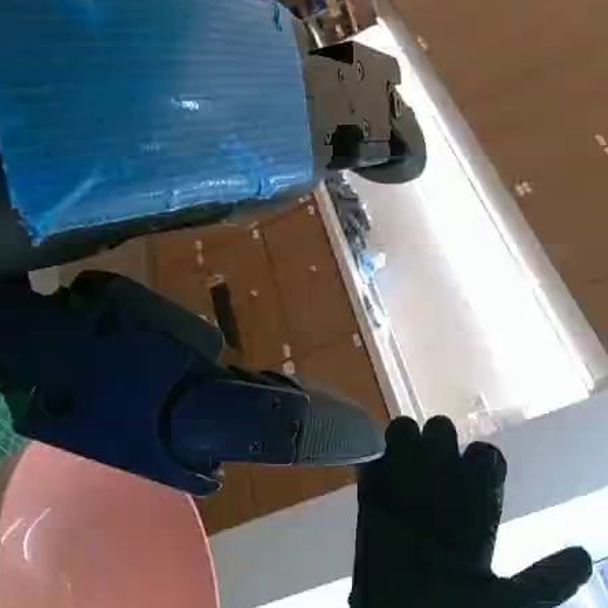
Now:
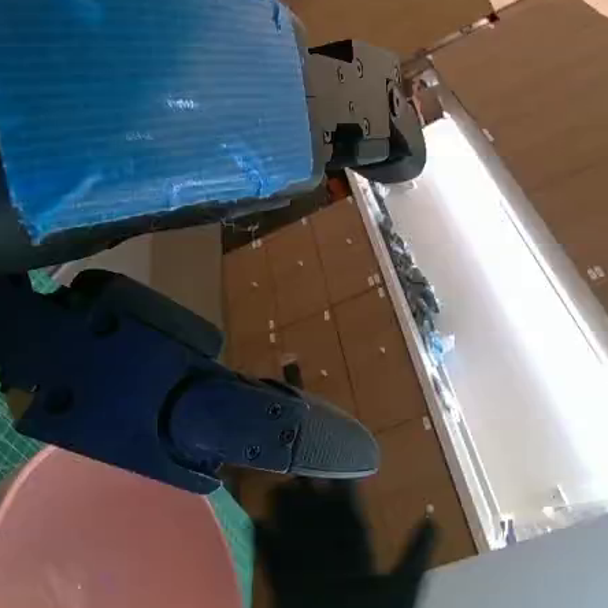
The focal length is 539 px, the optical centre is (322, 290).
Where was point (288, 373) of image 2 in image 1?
[215, 294]
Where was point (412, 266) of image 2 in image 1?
[344, 182]
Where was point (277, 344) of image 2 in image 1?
[204, 265]
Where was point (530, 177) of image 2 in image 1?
[463, 89]
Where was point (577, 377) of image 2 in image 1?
[501, 291]
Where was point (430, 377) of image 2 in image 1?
[361, 295]
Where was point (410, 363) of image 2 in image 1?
[340, 282]
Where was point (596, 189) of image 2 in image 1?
[527, 103]
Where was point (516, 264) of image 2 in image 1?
[447, 180]
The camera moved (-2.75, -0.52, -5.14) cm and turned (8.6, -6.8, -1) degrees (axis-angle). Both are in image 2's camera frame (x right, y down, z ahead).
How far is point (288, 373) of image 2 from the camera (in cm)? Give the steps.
Same point in image 1: (215, 294)
Lens distortion: small
With the camera's turn undone = (215, 294) rotated by (-8.6, 6.8, 1) degrees = (279, 374)
Disparity in x = 279 - 288 = -9 px, too small to triangulate
Estimated depth ~ 213.7 cm
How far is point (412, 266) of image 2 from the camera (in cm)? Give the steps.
Same point in image 1: (344, 182)
Lens distortion: small
With the camera's turn undone = (344, 182) rotated by (-8.6, 6.8, 1) degrees = (409, 265)
Disparity in x = 409 - 412 = -3 px, too small to triangulate
Estimated depth ~ 267.7 cm
